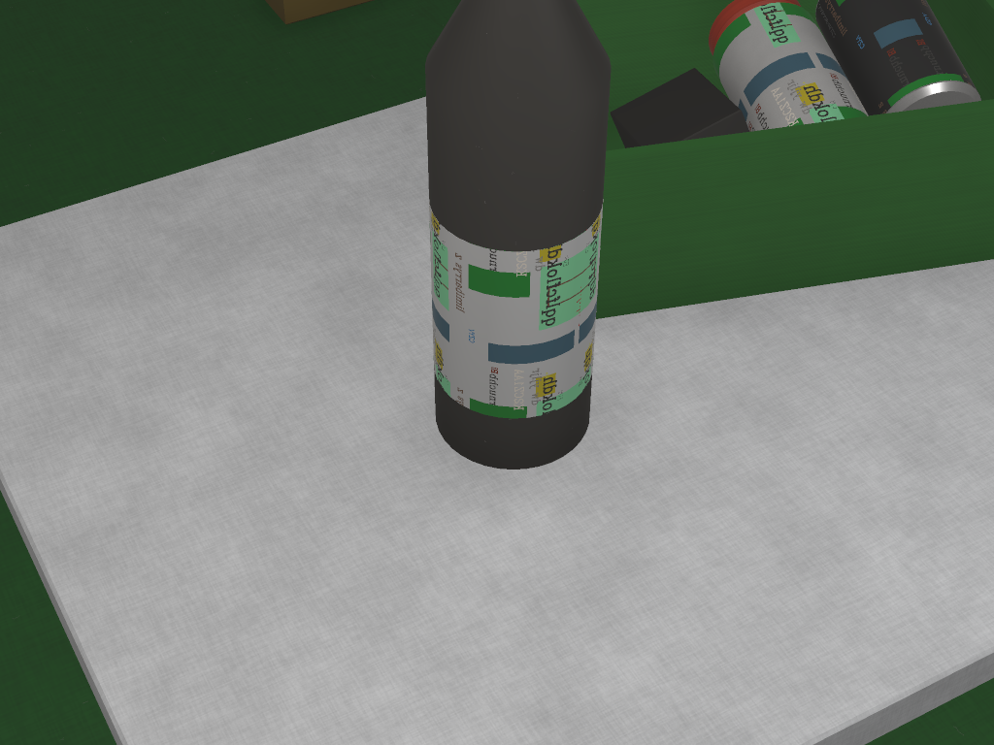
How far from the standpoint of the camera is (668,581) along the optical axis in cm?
85.4

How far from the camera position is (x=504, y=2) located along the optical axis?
2.420 feet

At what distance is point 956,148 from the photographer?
97.3 cm

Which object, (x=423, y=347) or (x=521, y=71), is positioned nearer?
(x=521, y=71)

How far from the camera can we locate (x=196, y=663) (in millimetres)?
815

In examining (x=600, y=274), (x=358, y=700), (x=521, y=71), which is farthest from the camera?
(x=600, y=274)

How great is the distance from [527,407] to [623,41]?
0.336 m

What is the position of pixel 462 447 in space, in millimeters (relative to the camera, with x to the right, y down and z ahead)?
(-19, 42, 913)

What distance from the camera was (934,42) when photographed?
1004 millimetres

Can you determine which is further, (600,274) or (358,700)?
(600,274)

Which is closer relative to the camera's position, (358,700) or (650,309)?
(358,700)

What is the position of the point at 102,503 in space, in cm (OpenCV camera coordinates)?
(-21.3, 7.1, 89.1)

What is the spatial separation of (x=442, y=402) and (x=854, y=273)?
0.945ft

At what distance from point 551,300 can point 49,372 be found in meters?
0.321

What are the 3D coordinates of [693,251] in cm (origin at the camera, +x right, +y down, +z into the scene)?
(11.7, -7.2, 98.2)

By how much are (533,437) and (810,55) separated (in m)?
0.310

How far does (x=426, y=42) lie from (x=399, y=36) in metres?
0.042

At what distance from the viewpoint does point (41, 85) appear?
2289mm

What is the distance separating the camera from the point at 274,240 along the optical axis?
3.461 ft

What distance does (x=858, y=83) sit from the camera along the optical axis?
3.351ft

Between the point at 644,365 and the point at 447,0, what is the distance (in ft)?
5.220

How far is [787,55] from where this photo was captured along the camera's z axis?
101.5 cm

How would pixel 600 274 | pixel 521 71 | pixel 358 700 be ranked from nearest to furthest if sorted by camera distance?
pixel 521 71 < pixel 358 700 < pixel 600 274
